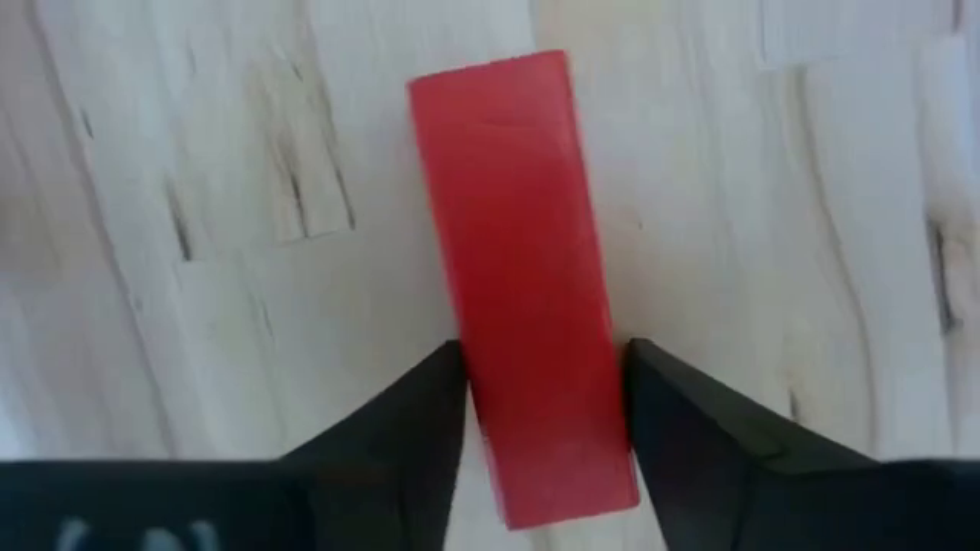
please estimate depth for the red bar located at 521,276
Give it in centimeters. 9.2 centimeters, roughly.
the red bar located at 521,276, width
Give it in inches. 1.1 inches wide.
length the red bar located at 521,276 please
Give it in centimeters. Roughly 8.8 centimeters.
